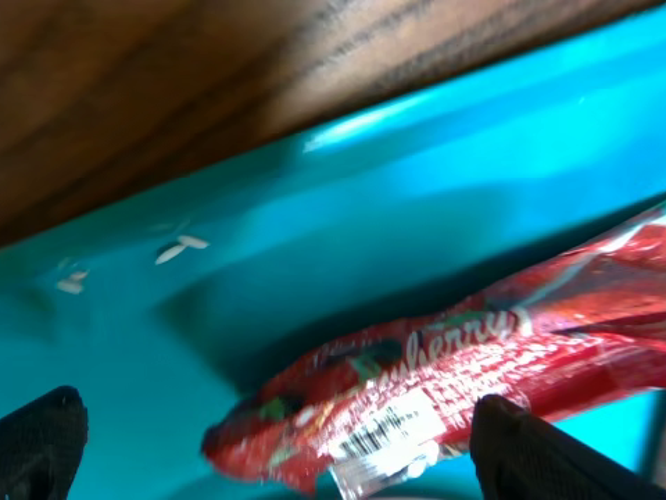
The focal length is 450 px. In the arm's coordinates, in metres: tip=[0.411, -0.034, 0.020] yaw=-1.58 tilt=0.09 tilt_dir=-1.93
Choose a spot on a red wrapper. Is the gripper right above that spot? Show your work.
Red wrapper: at (594, 328)
Spot straight below the gripper: (269, 341)
Gap right in the image ~ 0.070 m
Gap up in the image ~ 0.015 m
Image right, in the arm's axes = (cos(yaw), sin(yaw)) = (cos(-1.58), sin(-1.58)) = (-0.009, -1.000)
Image up, in the arm's axes = (-sin(yaw), cos(yaw)) = (1.000, -0.009)
Move = gap right * image right + gap up * image up = 0.070 * (-0.009, -1.000) + 0.015 * (1.000, -0.009) = (0.014, -0.070) m
New position = tip + move = (0.411, -0.034) + (0.014, -0.070) = (0.425, -0.104) m
Length of the move = sqrt(0.014**2 + (-0.070)**2) = 0.071 m
Lined up (within 0.02 m)? 0.071 >= 0.02, so no
